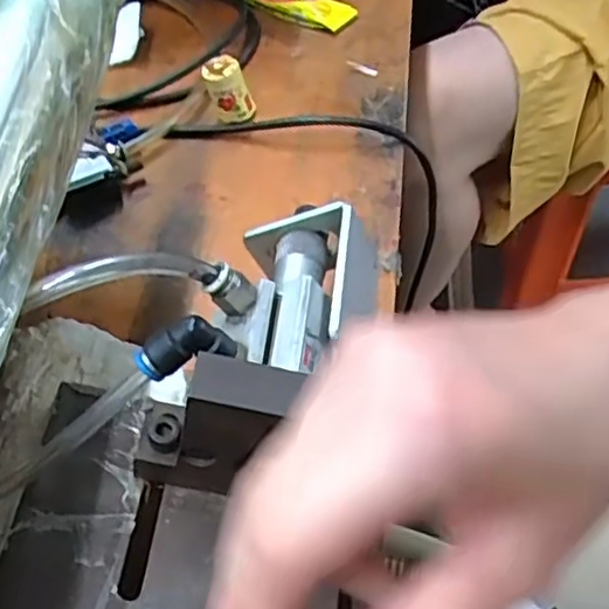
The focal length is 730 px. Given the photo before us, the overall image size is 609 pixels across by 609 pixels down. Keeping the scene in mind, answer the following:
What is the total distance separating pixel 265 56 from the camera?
0.582 metres

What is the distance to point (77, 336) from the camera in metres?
0.347

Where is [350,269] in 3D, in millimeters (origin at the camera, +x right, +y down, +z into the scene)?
(19, -14, 323)

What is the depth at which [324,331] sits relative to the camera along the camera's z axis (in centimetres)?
28.4

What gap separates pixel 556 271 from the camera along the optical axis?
114.1 cm

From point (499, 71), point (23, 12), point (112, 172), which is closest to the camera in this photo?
point (23, 12)

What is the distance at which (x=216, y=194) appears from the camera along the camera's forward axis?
48.0cm

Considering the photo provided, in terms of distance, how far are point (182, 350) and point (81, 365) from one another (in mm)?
105

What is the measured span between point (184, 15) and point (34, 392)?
415 millimetres

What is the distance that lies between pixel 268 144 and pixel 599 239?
1112mm

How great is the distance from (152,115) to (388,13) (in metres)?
0.198

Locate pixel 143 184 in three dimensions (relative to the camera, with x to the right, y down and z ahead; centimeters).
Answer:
(-10.8, -7.8, 49.1)

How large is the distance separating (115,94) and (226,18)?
0.120 meters

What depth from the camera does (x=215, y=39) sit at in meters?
0.605

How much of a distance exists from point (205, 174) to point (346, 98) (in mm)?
119

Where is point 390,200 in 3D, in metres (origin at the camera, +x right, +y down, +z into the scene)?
(0.052, -0.061, 0.459)

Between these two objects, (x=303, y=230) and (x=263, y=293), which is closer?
(x=263, y=293)

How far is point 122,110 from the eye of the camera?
1.807 ft

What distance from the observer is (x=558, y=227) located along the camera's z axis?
1074 mm

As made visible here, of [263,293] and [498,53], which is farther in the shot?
[498,53]

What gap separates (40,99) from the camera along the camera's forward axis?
29.7 cm

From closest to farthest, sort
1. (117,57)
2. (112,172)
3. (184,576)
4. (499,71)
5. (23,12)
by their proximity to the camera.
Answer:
(184,576) < (23,12) < (112,172) < (117,57) < (499,71)

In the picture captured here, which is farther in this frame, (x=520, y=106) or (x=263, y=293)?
(x=520, y=106)
